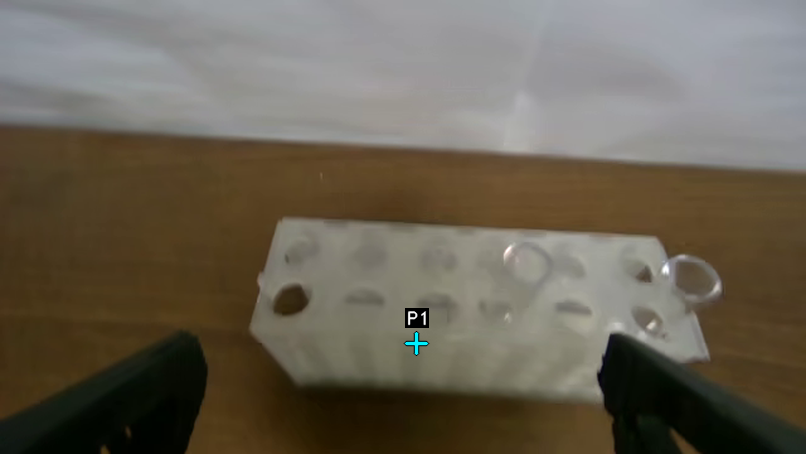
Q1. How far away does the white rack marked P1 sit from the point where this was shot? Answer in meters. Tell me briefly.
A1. Looks like 0.187 m.

